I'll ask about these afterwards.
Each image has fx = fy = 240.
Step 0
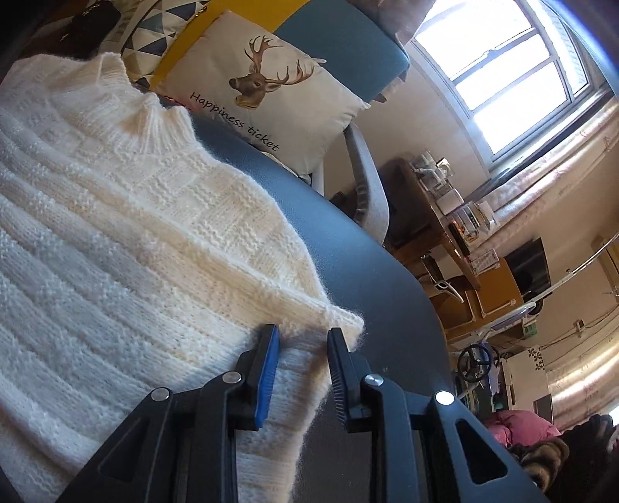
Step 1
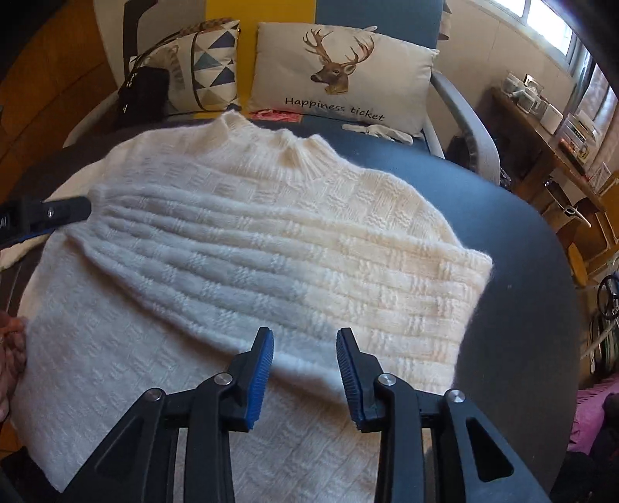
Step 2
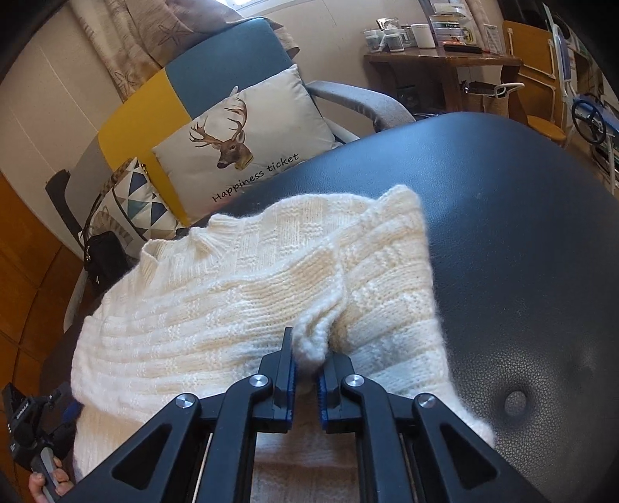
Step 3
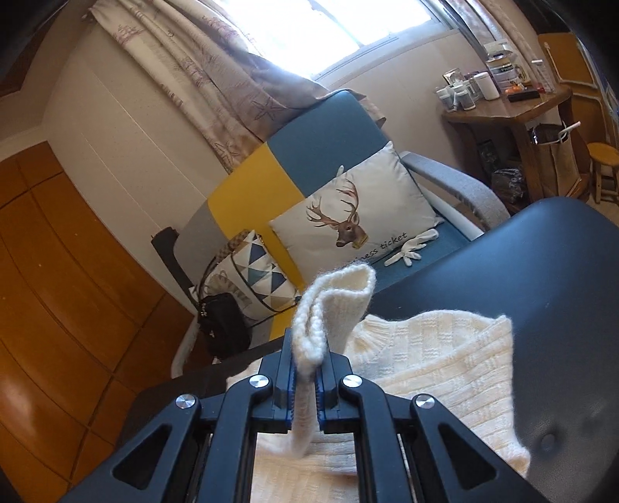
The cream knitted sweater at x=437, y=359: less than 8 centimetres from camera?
Nope
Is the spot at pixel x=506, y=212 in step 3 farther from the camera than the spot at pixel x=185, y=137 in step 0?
Yep
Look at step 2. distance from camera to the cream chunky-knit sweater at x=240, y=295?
Approximately 16.2 centimetres
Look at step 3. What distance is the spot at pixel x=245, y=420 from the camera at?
Approximately 5.9 centimetres
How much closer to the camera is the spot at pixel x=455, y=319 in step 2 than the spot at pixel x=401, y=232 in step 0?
87.3 centimetres
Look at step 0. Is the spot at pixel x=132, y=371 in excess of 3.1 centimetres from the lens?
Yep
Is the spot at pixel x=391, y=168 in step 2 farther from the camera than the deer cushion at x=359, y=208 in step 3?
Nope
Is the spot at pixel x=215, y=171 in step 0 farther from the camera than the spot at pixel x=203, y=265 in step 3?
Nope
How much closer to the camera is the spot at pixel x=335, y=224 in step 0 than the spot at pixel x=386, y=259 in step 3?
48.5 centimetres
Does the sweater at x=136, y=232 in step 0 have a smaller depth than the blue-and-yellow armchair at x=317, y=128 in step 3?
Yep
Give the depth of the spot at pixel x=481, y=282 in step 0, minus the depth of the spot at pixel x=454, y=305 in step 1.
131.7 centimetres
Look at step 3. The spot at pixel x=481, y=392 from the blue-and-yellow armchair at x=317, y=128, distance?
Approximately 86.0 centimetres
